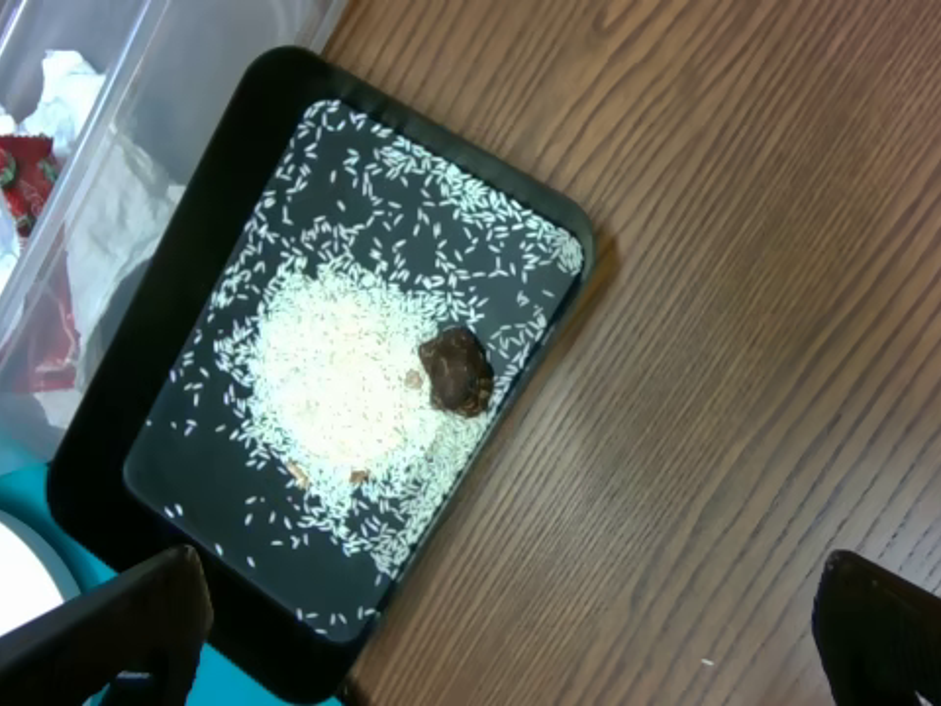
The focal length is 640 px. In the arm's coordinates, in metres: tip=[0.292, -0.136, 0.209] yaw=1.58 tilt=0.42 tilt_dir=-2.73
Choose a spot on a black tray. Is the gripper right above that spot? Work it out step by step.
Black tray: pixel (132, 434)
Spot straight below the gripper: (587, 401)
Gap right in the picture ~ -0.252 m
Gap up in the picture ~ -0.026 m
Picture right, in the arm's axes = (cos(yaw), sin(yaw)) = (cos(1.58), sin(1.58)) = (-0.009, 1.000)
Picture up, in the arm's axes = (-sin(yaw), cos(yaw)) = (-1.000, -0.009)
Move = gap right * picture right + gap up * picture up = -0.252 * (-0.009, 1.000) + (-0.026) * (-1.000, -0.009) = (0.028, -0.252) m
Target = tip + move = (0.292, -0.136) + (0.028, -0.252) = (0.320, -0.388) m
Distance to move = sqrt(0.028**2 + (-0.252)**2) = 0.254 m
Lined up (within 0.02 m)? 0.254 >= 0.02, so no
